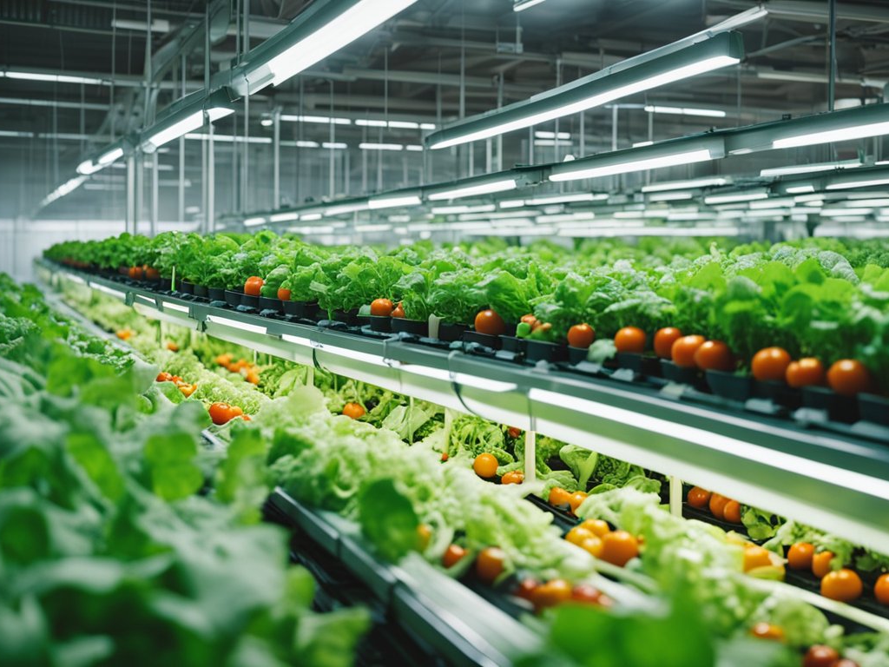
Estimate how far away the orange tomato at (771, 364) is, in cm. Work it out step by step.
Edges: (751, 362), (790, 362)
Actual span ≈ 10.7 cm
Apparent span = 790 - 751 = 39 px
Focal length ≈ 820 px
Depth = focal length · actual span / apparent span = 820 · 10.7 / 39 = 225.0 cm
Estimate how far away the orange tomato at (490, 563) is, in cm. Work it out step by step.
Edges: (490, 547), (490, 583)
Actual span ≈ 10.7 cm
Apparent span = 583 - 547 = 36 px
Depth = focal length · actual span / apparent span = 820 · 10.7 / 36 = 243.7 cm
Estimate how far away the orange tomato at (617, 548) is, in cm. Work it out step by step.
Edges: (601, 550), (639, 550)
Actual span ≈ 12.0 cm
Apparent span = 639 - 601 = 38 px
Depth = focal length · actual span / apparent span = 820 · 12.0 / 38 = 258.9 cm
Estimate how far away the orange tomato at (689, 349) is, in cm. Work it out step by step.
Edges: (673, 342), (704, 342)
Actual span ≈ 9.1 cm
Apparent span = 704 - 673 = 31 px
Depth = focal length · actual span / apparent span = 820 · 9.1 / 31 = 240.7 cm
